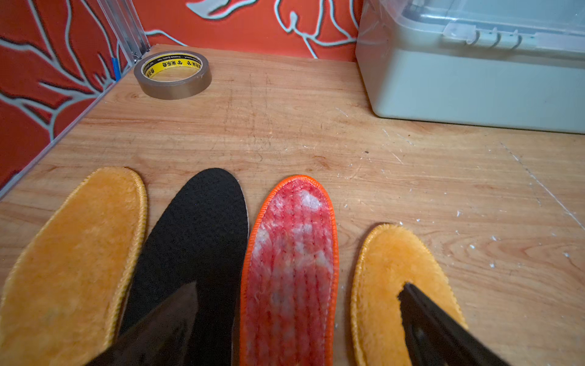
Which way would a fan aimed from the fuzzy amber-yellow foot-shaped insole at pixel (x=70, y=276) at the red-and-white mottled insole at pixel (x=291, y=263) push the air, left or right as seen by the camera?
right
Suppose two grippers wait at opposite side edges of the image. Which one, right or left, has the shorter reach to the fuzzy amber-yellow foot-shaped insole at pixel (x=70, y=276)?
left
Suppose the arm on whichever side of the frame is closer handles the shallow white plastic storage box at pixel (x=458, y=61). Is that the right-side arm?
yes
